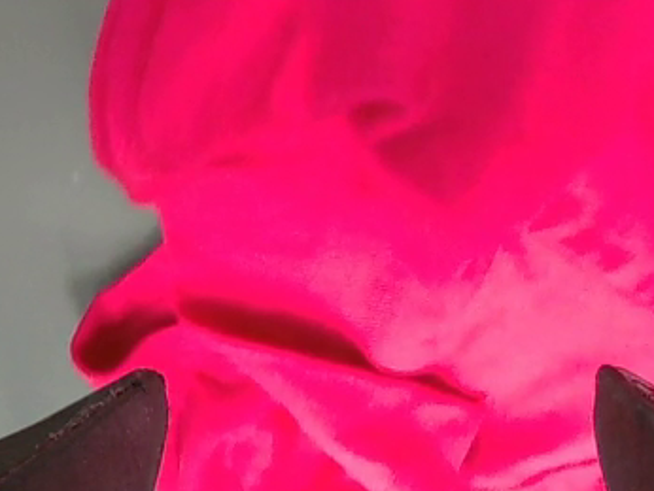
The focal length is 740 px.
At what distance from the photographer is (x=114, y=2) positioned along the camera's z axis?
0.151 m

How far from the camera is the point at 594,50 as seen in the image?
150mm

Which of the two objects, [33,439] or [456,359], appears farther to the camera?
[456,359]

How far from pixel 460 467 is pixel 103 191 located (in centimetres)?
13.4

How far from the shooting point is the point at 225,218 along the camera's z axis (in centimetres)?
18.6

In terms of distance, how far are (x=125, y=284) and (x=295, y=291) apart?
0.054 metres

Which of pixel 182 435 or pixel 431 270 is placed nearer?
pixel 431 270

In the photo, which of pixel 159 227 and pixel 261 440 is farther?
pixel 261 440

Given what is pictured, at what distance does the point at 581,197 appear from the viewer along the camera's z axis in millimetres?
173

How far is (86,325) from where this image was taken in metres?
0.225

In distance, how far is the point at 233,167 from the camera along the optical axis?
0.517ft

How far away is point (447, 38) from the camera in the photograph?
0.148 m

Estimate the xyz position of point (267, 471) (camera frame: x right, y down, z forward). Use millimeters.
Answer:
(-20, 78, 252)

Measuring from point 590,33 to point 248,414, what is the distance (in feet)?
0.502

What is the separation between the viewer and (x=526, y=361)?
21.4 centimetres

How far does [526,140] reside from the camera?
0.528 ft

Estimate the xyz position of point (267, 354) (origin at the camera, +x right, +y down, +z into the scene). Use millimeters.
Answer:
(-16, 30, 202)

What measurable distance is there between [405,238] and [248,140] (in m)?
0.048

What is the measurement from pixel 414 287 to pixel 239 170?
5.7 centimetres

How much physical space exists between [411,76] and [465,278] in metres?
0.062

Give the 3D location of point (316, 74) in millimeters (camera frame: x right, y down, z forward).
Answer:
(-2, -33, 145)

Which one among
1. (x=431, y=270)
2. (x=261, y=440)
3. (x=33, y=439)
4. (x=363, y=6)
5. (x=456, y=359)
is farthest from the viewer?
(x=261, y=440)

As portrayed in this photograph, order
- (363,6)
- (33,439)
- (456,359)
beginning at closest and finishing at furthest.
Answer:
1. (33,439)
2. (363,6)
3. (456,359)
